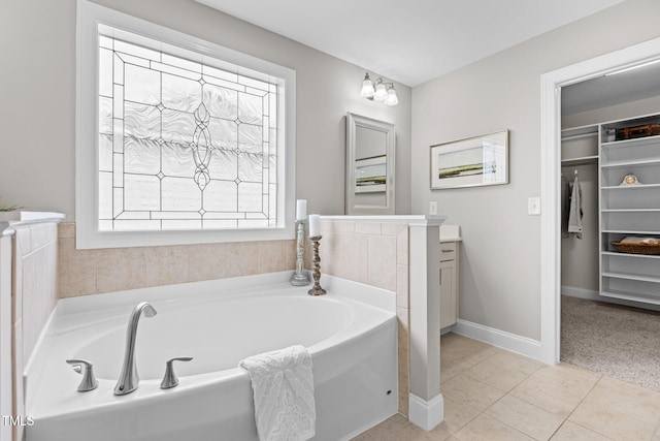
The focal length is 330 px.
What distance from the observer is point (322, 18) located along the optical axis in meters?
2.19

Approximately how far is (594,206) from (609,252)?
2.02 ft

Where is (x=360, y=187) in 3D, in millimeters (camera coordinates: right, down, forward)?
(266, -289, 2844)

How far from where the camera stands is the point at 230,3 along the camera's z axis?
2033mm

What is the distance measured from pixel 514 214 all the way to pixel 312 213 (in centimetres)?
156

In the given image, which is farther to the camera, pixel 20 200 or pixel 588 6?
pixel 588 6

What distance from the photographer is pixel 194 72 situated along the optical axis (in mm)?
2109

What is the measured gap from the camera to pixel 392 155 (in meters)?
3.09

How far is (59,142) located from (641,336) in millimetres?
4438

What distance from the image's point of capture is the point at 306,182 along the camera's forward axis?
99.7 inches

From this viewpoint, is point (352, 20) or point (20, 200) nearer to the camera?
point (20, 200)

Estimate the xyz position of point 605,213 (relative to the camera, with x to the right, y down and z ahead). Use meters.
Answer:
(3.29, -0.09, 3.87)

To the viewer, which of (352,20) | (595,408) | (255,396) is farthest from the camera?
(352,20)

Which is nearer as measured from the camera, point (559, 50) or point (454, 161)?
point (559, 50)

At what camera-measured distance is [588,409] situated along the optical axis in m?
1.75

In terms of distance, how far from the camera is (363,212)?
9.40 feet

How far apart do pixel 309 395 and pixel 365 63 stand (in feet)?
8.48

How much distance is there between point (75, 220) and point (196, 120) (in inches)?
35.4

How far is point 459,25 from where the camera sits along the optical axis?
226cm

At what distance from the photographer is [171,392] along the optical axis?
1002 millimetres

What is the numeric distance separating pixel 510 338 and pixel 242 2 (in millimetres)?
3027

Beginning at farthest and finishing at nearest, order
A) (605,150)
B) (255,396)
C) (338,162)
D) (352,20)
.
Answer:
(605,150) → (338,162) → (352,20) → (255,396)

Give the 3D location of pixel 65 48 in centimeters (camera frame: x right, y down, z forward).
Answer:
(-133, -87, 163)
